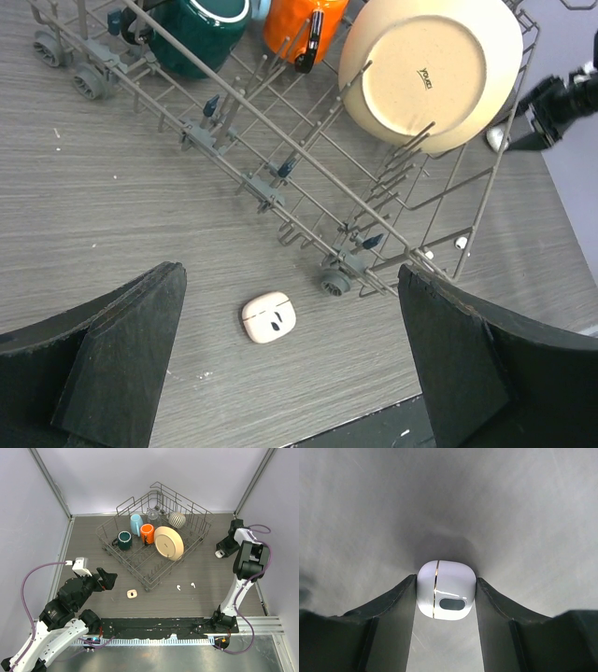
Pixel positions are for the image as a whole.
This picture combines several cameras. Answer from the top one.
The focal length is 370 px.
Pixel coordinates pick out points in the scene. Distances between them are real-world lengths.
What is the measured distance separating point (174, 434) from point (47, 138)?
297 millimetres

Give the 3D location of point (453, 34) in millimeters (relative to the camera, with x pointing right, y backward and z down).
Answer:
(158, -372, -196)

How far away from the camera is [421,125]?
1.444ft

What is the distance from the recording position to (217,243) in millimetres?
387

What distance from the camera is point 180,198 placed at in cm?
38.4

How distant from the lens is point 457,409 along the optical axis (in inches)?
3.77

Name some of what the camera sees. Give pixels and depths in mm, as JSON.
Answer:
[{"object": "closed beige case", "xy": [268, 318], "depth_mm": 360}]

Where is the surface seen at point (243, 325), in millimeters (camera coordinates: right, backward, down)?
(-57, -371, 100)

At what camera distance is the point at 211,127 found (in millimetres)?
390

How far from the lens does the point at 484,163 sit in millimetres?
651

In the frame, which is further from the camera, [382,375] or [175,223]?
[382,375]

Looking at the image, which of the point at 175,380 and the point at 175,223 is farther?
the point at 175,223

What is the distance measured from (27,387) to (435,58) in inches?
17.13

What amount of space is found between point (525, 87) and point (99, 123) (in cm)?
86.4

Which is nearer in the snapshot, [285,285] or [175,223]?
[175,223]

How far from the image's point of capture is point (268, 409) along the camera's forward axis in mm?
355

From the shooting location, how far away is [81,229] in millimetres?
333

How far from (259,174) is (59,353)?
37.0cm
